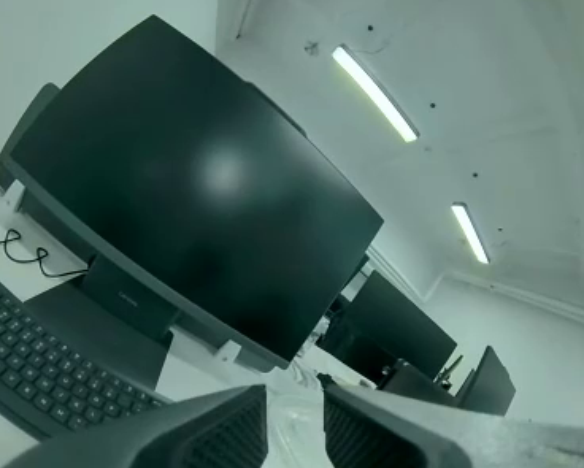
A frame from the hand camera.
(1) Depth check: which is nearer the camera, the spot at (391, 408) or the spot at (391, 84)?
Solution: the spot at (391, 408)
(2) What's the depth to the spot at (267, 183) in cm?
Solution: 34.5 cm
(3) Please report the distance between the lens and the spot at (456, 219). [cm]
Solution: 319.4 cm
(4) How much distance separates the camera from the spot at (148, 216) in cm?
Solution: 28.7 cm
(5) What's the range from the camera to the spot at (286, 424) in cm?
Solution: 39.1 cm
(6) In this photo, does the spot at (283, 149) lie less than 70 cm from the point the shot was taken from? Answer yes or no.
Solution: yes
